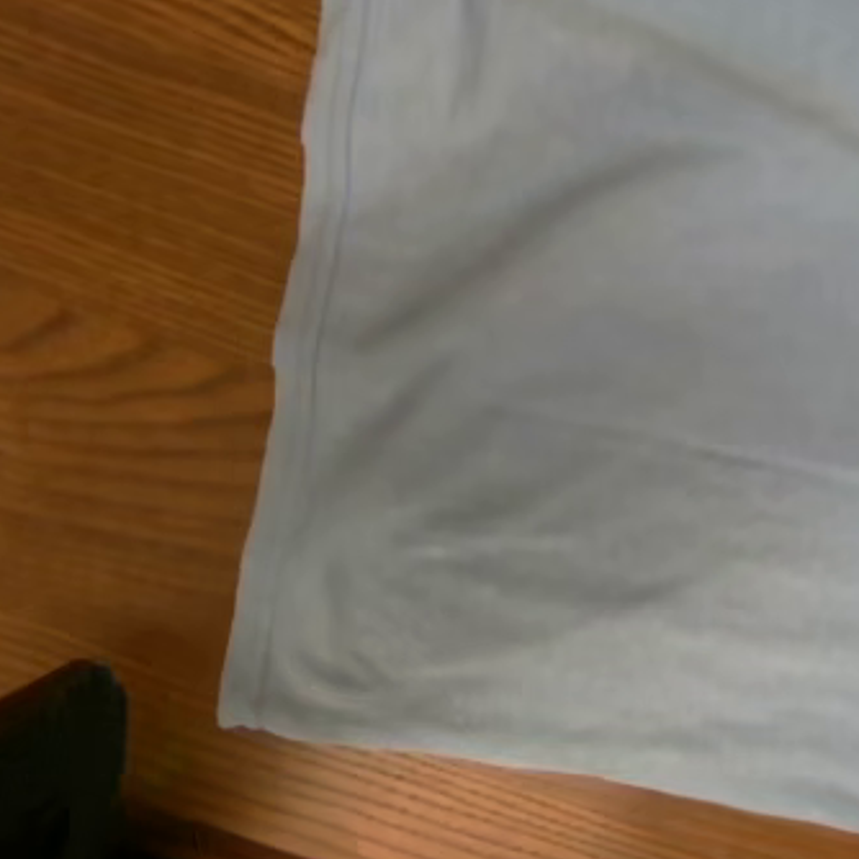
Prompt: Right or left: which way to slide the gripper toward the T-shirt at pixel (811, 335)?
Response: right

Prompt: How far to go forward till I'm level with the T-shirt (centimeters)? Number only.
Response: 17.7

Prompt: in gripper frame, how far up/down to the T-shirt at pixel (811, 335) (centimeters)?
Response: down 2.1

